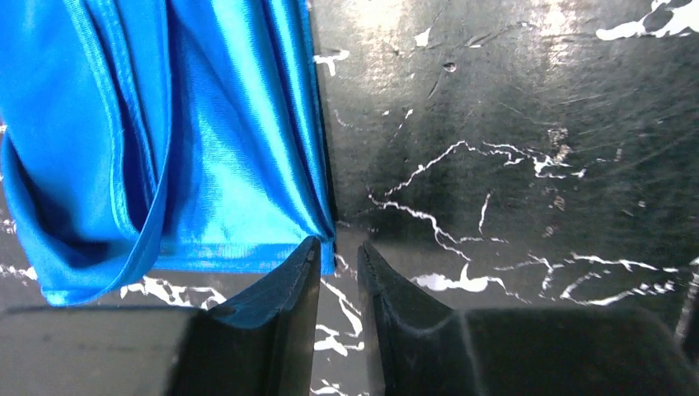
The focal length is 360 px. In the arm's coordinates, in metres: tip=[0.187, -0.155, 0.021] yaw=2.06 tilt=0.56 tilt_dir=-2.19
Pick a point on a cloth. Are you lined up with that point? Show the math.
Cloth: pixel (163, 164)
Where the gripper would land: (343, 233)
Offset right in the picture ≈ -0.080 m
Offset up in the picture ≈ 0.028 m
Picture right, in the arm's axes = (cos(yaw), sin(yaw)) = (cos(2.06), sin(2.06)) = (-0.470, 0.883)
Picture up, in the arm's axes = (-sin(yaw), cos(yaw)) = (-0.883, -0.470)
Move = offset right × picture right + offset up × picture up = -0.080 × (-0.470, 0.883) + 0.028 × (-0.883, -0.470) = (0.013, -0.084) m
Goal = tip + move = (0.187, -0.155) + (0.013, -0.084) = (0.200, -0.239) m
Distance to move = √(0.013² + (-0.084)²) = 0.085 m
Lined up (within 0.02 m)? 0.085 ≥ 0.02, so no
